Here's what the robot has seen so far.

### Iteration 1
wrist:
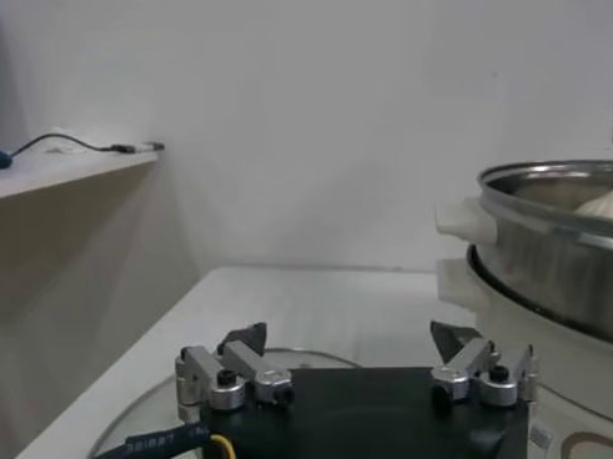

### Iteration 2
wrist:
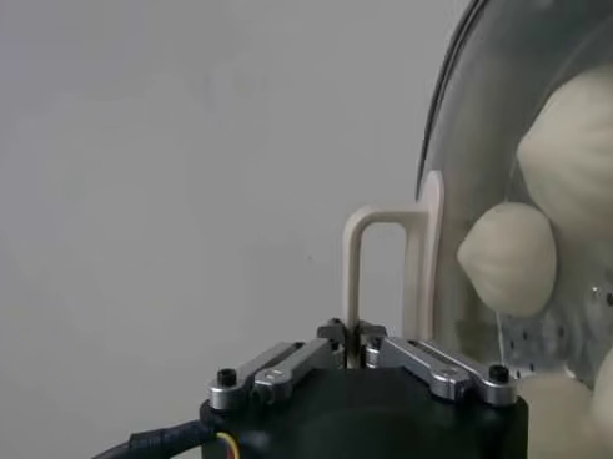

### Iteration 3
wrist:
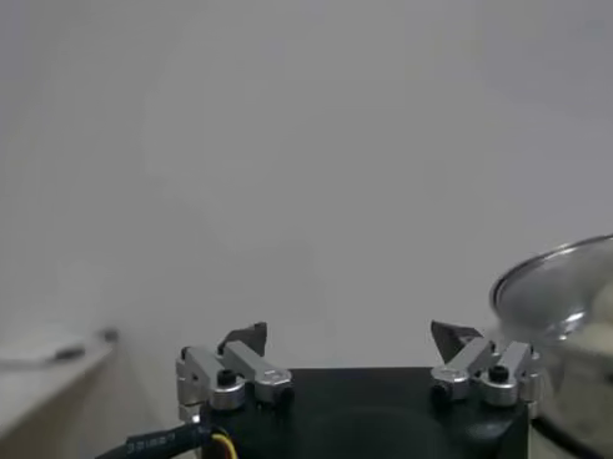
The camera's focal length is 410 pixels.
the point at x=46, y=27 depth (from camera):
60 centimetres
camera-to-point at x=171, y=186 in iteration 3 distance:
61 centimetres
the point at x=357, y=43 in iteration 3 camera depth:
58 centimetres
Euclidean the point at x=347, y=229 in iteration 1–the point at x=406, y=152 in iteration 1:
16 centimetres
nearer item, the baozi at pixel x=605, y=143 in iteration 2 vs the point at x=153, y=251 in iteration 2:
The baozi at pixel x=605, y=143 in iteration 2
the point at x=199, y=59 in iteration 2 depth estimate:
51 centimetres
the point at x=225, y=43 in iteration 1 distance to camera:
65 centimetres
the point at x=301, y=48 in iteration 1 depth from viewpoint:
63 centimetres
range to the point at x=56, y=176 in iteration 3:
62 centimetres
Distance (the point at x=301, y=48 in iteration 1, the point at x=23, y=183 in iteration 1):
41 centimetres
